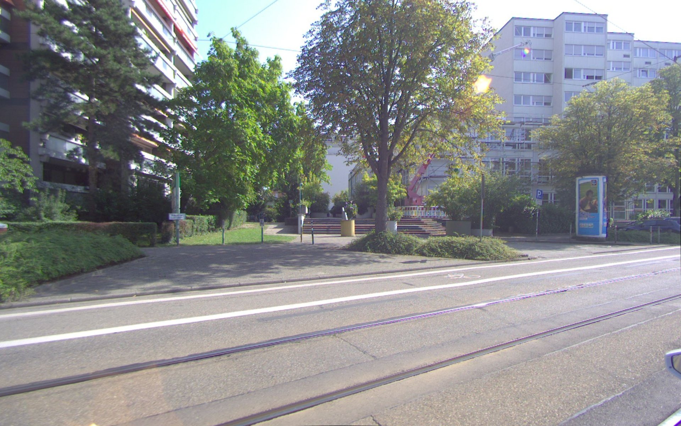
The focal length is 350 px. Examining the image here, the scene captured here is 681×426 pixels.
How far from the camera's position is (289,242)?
14.7 metres

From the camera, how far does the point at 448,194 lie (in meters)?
23.3

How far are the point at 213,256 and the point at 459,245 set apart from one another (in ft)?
28.2

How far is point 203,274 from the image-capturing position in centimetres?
825

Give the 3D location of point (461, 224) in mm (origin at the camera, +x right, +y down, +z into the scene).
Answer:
(7791, 572, 22995)

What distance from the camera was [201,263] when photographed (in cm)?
956

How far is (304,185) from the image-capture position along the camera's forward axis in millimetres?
32827

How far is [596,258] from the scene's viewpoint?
1220cm

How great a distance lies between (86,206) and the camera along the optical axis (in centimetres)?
1872

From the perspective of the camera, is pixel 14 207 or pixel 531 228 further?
pixel 531 228

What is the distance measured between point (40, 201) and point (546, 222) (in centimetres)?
3149

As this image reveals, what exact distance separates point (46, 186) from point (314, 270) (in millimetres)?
15551

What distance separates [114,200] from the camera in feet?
60.7

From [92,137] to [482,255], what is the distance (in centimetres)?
1843

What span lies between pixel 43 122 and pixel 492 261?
63.8ft

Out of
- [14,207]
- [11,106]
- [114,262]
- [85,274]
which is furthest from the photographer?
[11,106]

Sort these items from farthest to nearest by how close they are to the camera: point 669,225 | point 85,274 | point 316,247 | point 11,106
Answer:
point 669,225, point 11,106, point 316,247, point 85,274

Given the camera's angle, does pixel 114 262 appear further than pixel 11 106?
No

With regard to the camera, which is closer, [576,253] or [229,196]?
[576,253]

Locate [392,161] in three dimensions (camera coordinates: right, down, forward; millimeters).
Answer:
(2059, -2184, 14644)

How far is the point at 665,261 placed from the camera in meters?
11.2

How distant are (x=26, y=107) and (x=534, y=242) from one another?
27182 mm

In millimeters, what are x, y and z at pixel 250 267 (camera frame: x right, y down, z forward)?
(-2495, 1332, 9368)
